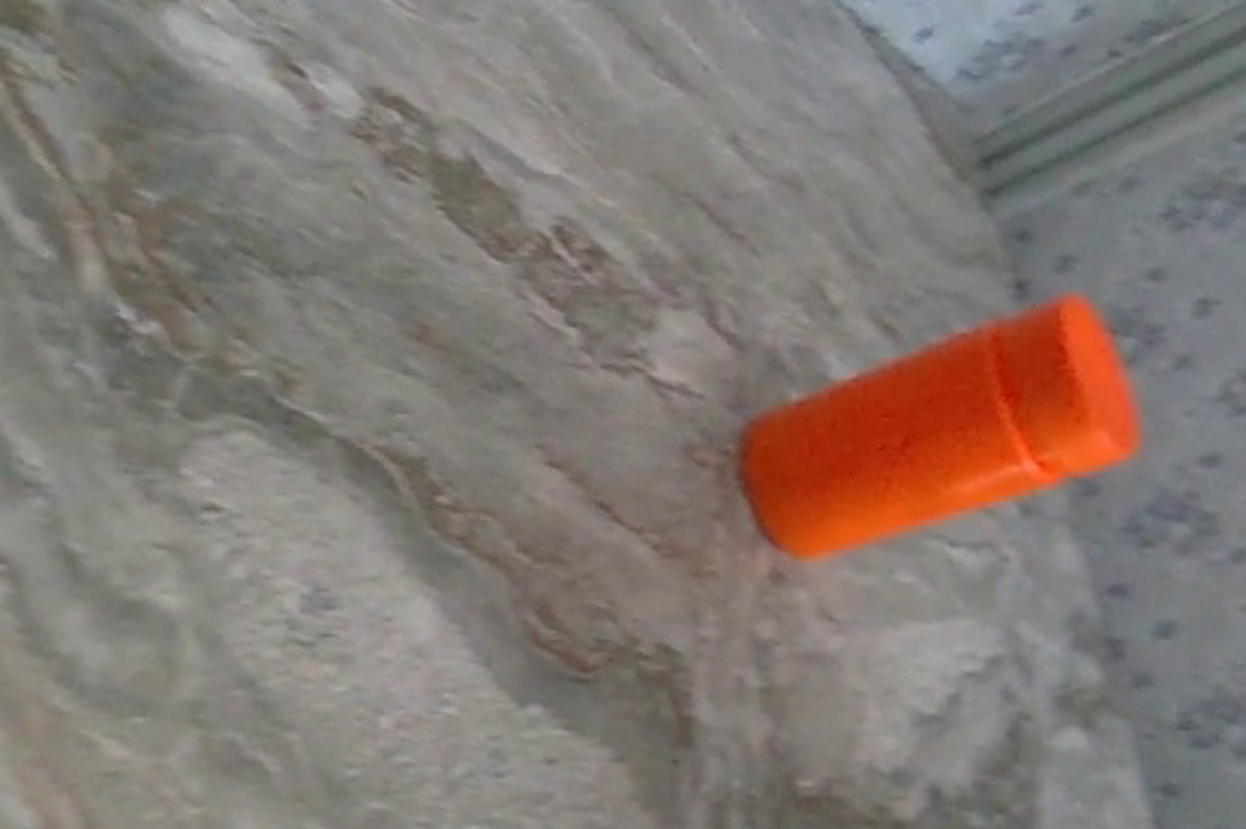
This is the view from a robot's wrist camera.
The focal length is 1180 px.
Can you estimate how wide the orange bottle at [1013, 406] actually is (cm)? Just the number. 5.0
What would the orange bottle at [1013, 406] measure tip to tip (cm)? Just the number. 11.7
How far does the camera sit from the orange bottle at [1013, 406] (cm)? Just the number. 33.2
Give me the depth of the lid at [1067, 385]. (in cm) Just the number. 32.3
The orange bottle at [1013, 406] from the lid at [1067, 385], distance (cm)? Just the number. 1.5
